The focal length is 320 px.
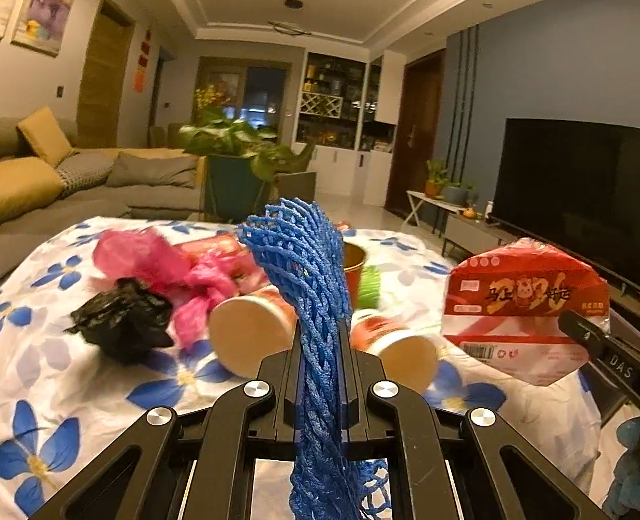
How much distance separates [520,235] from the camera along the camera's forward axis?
1958 millimetres

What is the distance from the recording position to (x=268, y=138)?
718mm

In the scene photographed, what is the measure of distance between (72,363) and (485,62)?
3.454 metres

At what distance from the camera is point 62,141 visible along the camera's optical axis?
4.581ft

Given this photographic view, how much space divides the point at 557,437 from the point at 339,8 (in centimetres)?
437.0

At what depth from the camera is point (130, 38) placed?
7.920 ft

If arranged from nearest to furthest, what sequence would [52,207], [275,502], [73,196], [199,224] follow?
1. [275,502]
2. [199,224]
3. [52,207]
4. [73,196]

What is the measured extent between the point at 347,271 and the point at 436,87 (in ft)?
12.996

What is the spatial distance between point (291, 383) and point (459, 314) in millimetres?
223

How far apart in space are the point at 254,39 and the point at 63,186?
4.169 m

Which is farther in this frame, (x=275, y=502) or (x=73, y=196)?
(x=73, y=196)

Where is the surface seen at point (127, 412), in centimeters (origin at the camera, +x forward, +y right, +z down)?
(18.1, -14.3, 11.3)

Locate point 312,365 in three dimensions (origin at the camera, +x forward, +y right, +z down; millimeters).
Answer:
(96, -2, 33)

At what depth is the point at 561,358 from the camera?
19.6 cm

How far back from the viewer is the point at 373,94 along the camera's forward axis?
4.541 meters

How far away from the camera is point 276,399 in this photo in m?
0.081

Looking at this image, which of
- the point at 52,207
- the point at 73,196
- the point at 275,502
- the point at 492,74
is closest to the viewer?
the point at 275,502

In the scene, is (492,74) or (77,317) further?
(492,74)

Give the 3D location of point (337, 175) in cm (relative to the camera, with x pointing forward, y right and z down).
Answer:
(508.8, 28.1, -140.0)

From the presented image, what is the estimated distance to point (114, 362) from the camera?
0.219 meters

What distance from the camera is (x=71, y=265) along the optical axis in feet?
1.088

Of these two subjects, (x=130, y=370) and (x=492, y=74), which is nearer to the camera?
(x=130, y=370)

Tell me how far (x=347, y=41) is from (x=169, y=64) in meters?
2.968
